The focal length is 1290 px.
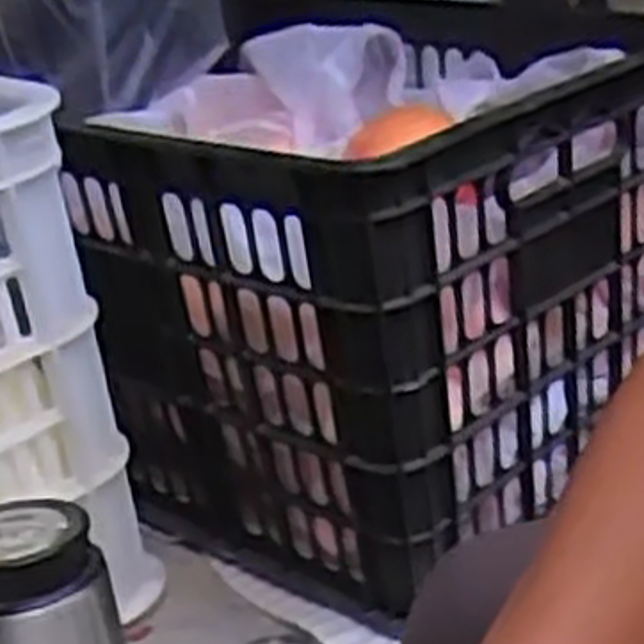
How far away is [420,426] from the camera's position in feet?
2.300

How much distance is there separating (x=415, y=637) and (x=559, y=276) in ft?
1.198

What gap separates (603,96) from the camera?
0.748 metres

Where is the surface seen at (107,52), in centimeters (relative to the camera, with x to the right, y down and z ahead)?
(-15.2, -19.2, 97.3)

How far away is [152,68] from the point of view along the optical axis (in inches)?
39.40

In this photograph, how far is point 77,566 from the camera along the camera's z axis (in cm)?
63.5

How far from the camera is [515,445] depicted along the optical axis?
78.3 cm

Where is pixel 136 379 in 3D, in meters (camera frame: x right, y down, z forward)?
(-0.121, 0.039, 0.858)

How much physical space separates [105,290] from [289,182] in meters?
0.209

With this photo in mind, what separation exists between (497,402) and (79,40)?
0.417 meters

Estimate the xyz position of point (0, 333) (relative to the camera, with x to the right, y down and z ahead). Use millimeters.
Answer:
(-171, 8, 714)

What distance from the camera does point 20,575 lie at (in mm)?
620

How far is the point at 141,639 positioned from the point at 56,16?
17.19 inches

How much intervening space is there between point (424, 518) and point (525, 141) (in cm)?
21.7

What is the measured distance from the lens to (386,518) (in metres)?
0.720

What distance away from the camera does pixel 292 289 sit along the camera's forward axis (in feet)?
2.294

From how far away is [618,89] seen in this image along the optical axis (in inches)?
29.65
